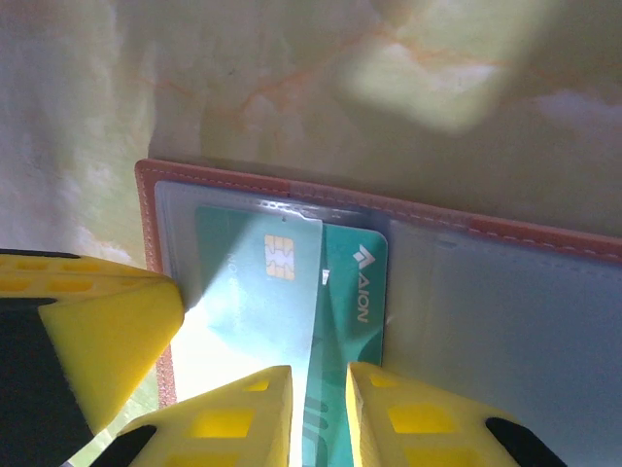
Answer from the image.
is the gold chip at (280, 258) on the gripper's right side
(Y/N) N
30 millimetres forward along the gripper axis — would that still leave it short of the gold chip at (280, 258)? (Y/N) N
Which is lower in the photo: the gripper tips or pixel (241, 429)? pixel (241, 429)
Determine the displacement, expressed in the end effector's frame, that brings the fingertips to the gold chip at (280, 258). 10 millimetres left, 26 millimetres up, 17 millimetres forward
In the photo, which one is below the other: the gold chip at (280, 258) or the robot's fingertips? the robot's fingertips
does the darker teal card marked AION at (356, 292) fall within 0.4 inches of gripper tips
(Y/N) N
